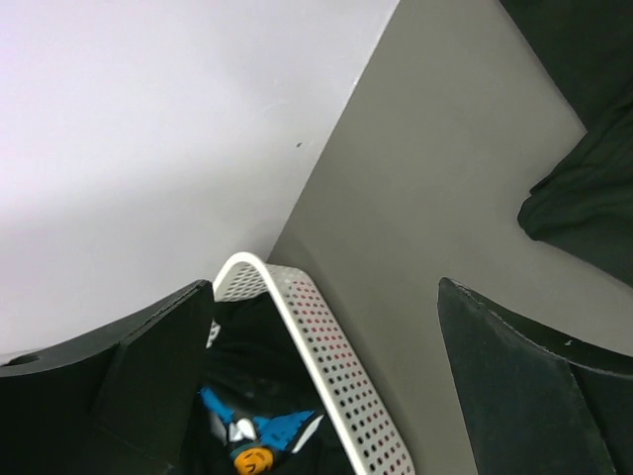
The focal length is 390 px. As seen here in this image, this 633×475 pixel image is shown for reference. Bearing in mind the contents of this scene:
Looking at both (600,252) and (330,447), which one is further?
(330,447)

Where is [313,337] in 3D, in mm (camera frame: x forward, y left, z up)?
(400, 9, -103)

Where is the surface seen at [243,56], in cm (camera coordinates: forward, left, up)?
(35.1, 7.1, 16.5)

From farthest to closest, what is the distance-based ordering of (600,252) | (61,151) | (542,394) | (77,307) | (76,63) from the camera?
(77,307)
(61,151)
(76,63)
(600,252)
(542,394)

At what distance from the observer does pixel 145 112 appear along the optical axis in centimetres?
34.1

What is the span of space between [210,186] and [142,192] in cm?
7.1

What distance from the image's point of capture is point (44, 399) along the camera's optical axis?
61mm

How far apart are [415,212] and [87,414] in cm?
33.8

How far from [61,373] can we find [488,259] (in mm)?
315

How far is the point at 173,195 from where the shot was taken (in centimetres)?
41.7

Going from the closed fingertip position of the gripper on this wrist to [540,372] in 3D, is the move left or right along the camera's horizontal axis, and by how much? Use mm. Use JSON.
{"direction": "right", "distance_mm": 43}

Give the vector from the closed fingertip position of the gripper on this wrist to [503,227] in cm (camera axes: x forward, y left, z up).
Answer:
(16.2, -14.7, 2.8)

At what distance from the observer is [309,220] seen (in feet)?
1.645

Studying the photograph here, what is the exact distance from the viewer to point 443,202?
35.2 centimetres

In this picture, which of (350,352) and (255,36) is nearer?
(255,36)

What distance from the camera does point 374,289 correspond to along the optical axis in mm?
418

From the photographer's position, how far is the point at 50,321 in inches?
17.69

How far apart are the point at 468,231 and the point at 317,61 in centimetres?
22.5

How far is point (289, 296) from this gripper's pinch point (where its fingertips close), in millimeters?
284

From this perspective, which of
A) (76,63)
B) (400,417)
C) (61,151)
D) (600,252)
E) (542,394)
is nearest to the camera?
(542,394)

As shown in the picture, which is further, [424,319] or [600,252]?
[424,319]

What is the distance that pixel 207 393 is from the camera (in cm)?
34.7

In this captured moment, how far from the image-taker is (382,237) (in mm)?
408

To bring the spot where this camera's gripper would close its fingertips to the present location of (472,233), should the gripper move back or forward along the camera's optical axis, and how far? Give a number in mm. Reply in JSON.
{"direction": "forward", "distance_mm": 182}

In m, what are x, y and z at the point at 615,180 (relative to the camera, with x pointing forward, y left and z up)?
(0.238, -0.184, 0.036)

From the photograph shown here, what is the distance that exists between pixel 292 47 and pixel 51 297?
374 millimetres

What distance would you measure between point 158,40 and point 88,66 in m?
0.057
